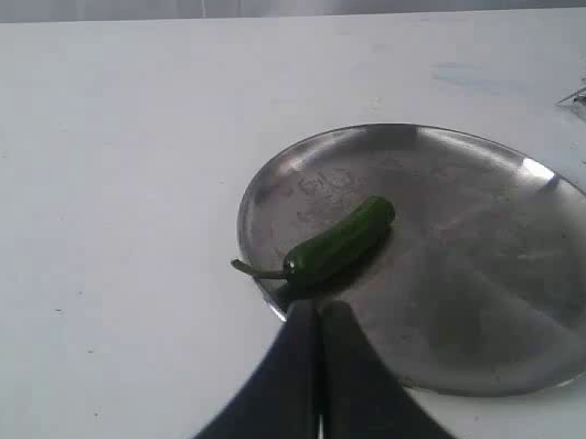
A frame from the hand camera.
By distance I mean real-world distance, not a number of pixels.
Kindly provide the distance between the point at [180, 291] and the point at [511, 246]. approximately 21.6 centimetres
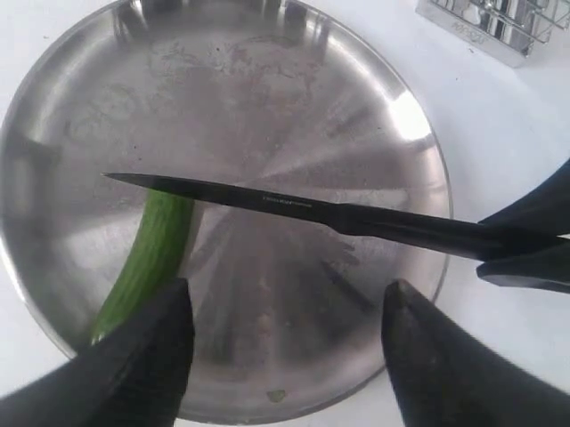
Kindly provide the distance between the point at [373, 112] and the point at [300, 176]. approximately 7.6 centimetres
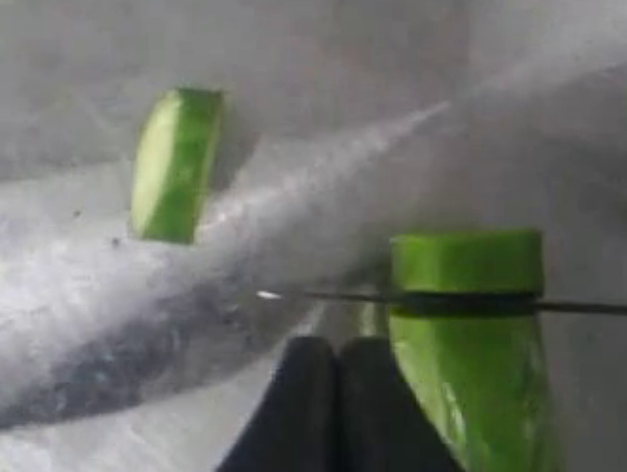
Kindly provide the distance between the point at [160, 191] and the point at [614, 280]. approximately 8.5 centimetres
